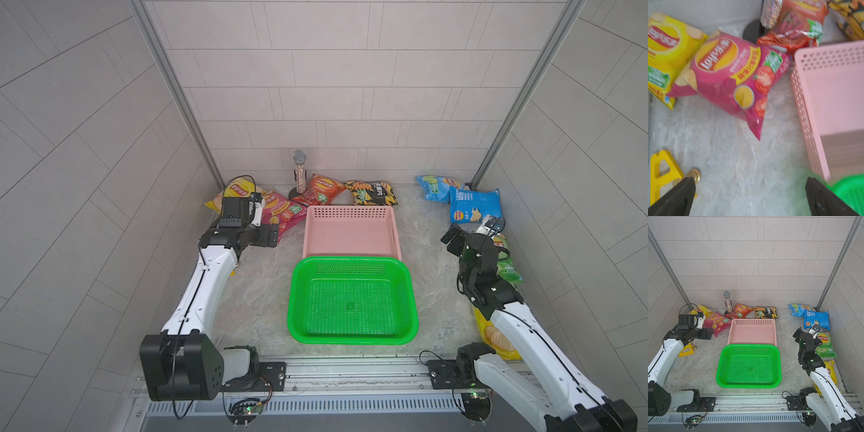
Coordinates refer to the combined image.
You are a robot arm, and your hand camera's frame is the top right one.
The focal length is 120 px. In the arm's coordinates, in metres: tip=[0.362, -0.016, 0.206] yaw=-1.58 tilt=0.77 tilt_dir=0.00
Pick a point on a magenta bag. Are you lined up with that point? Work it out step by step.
Magenta bag: pixel (732, 78)
Going straight down, the gripper lands at: (752, 160)
Error right in the picture ≈ -0.035 m
Error up in the picture ≈ 0.139 m
Picture right, in the arm's axes = (cos(yaw), sin(yaw)) = (cos(-1.58), sin(-1.58)) = (-0.009, -1.000)
Picture up, in the arm's axes = (-sin(yaw), cos(yaw)) = (1.000, -0.009)
Move = error right × picture right + error up × picture up = -0.035 × (-0.009, -1.000) + 0.139 × (1.000, -0.009) = (0.139, 0.034) m
Goal = tip + move = (0.362, -0.016) + (0.139, 0.034) = (0.501, 0.018) m
Length of the move = √(0.139² + 0.034²) = 0.143 m
Lined up (within 0.02 m)? 0.143 ≥ 0.02, so no
